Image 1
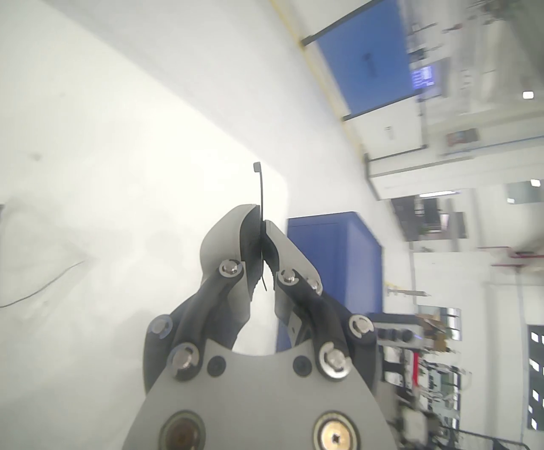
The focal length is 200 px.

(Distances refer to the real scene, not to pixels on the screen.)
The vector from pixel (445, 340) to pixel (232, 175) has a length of 3059 mm.
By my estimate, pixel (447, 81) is 2988 mm from the camera.
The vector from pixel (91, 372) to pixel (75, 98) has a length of 322 mm.
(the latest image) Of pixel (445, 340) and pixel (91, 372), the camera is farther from pixel (445, 340).
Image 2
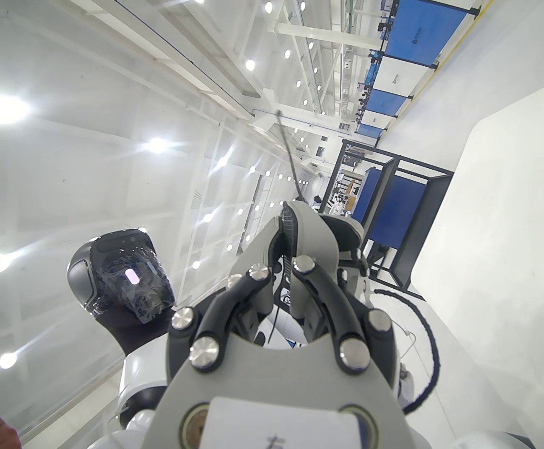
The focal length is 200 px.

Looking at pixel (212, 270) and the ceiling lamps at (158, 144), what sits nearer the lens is the ceiling lamps at (158, 144).
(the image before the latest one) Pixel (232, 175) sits 413 mm from the camera.
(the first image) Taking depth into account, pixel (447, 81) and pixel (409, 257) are 4629 mm apart.
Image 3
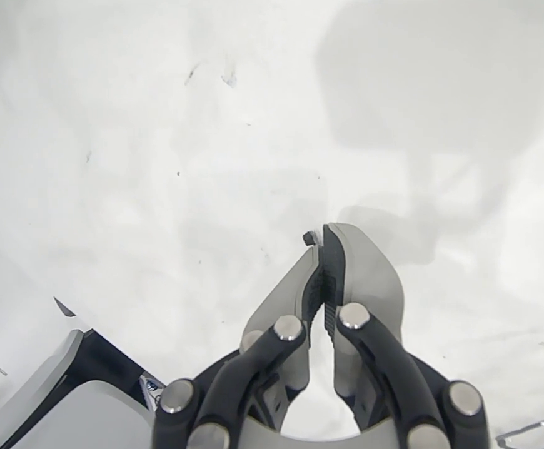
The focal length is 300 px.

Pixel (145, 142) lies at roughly 136 mm from the camera.
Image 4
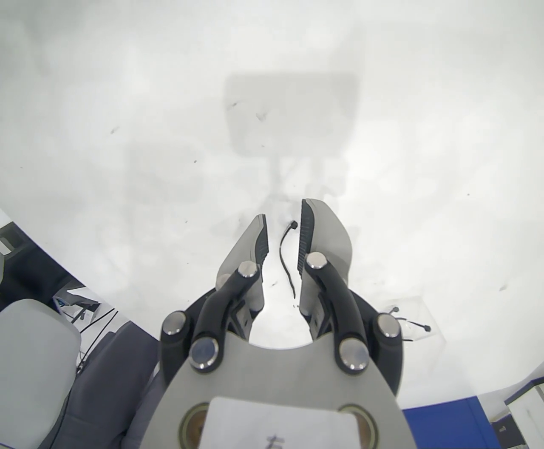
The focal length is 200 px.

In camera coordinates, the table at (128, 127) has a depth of 112 mm.
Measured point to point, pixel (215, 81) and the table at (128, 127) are 60 mm apart.
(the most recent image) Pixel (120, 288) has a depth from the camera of 202 mm.
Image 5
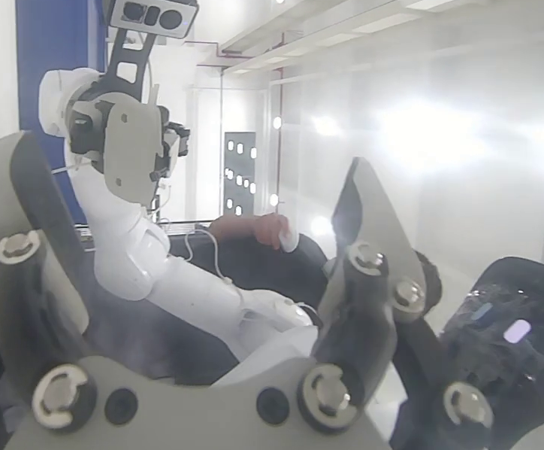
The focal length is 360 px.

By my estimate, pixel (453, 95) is 5235 mm from the camera.
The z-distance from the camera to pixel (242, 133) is 7700 mm.
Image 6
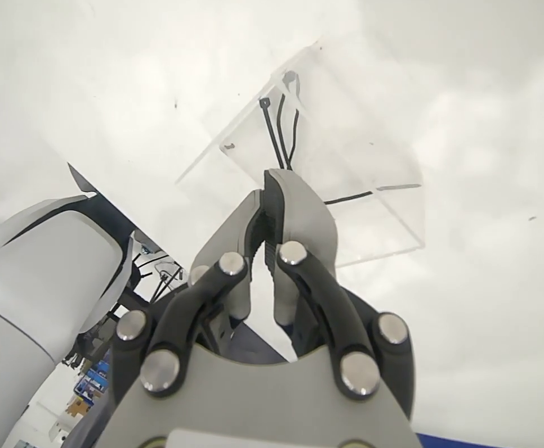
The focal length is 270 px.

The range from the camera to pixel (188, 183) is 211 mm.
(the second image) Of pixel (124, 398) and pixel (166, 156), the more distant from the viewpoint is pixel (166, 156).
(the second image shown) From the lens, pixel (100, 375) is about 3627 mm away.
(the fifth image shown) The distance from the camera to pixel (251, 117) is 7781 mm.
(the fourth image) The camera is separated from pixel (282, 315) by 215 mm.
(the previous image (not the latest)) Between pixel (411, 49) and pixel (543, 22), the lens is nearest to pixel (543, 22).
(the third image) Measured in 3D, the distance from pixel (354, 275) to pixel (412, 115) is 53 mm.
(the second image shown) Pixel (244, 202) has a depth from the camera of 6379 mm.
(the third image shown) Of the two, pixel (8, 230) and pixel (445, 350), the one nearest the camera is pixel (445, 350).
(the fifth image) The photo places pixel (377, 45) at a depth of 5956 mm.
